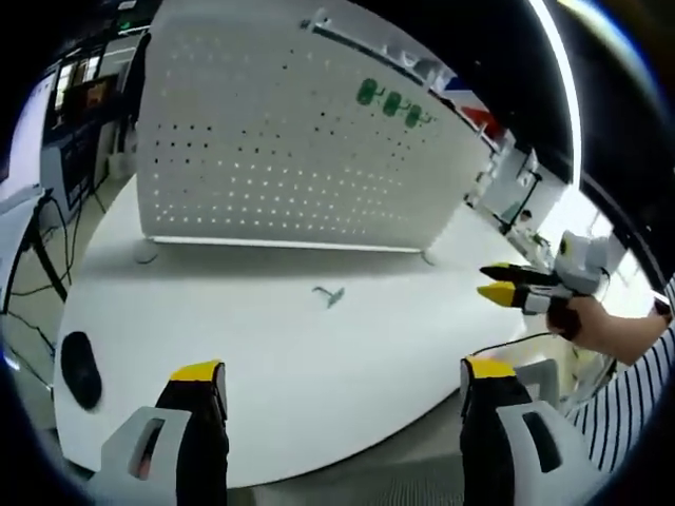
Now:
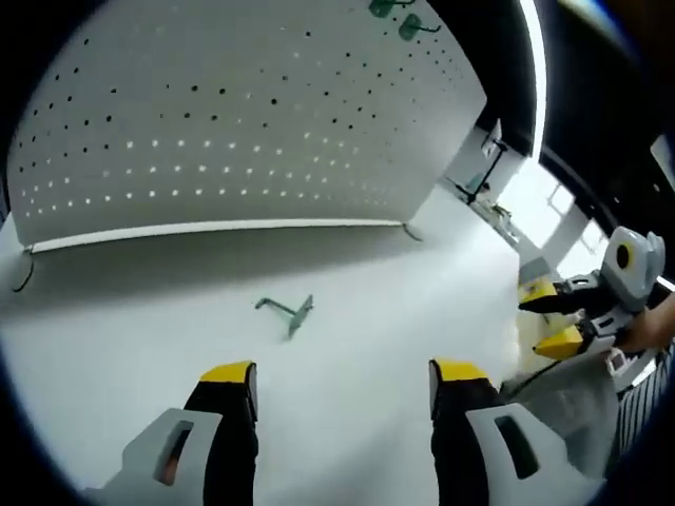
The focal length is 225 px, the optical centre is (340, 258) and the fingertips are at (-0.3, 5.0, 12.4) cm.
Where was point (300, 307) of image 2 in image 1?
[335, 293]
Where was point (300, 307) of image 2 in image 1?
[335, 293]
